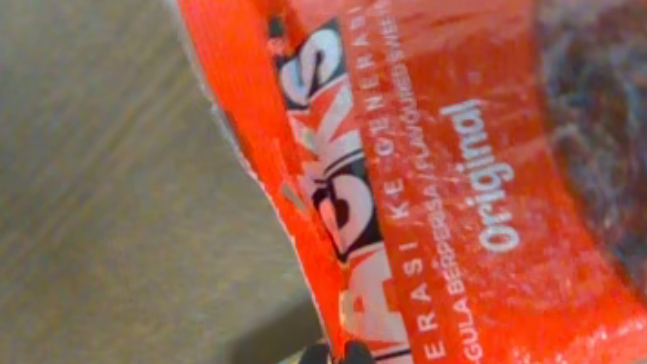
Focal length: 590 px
is the point at 309,29 nearer to camera compared to the point at 544,120
[A] Yes
[B] No
[B] No
Please report the distance between the lens and the point at 604,354.
[A] 4.9 cm
[B] 10.1 cm
[C] 2.4 cm
[B] 10.1 cm
The point at 232,328 from the point at 69,171, distance?
[A] 20.7 cm
[B] 10.1 cm
[B] 10.1 cm
Give me the range from the camera to the point at 535,58.
[A] 10.9 cm
[B] 5.3 cm
[C] 3.7 cm
[D] 7.6 cm
[A] 10.9 cm
